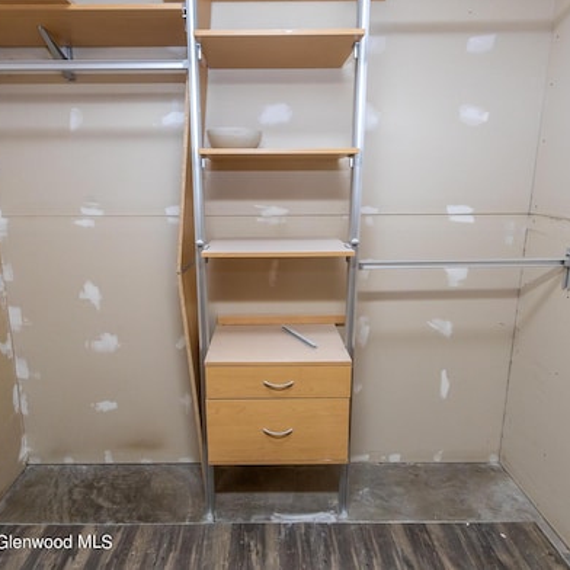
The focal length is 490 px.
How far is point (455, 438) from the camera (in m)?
2.63
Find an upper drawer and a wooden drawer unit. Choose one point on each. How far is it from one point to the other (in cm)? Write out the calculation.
Upper drawer: pixel (277, 381), depth ≈ 202.5 cm
Wooden drawer unit: pixel (277, 396), depth ≈ 203.7 cm
Difference across the image ≈ 6.4 cm
Depth difference = 203.7 − 202.5 = 1.2 cm
Straight-line distance = √(difference across the image² + depth difference²) = √(6.4² + 1.2²) = 6.5 cm
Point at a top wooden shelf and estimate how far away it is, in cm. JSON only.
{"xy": [45, 13], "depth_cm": 188.1}
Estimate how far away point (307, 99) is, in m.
2.30
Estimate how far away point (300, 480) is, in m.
2.53
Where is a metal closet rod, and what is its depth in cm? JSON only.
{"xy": [486, 262], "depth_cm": 218.4}
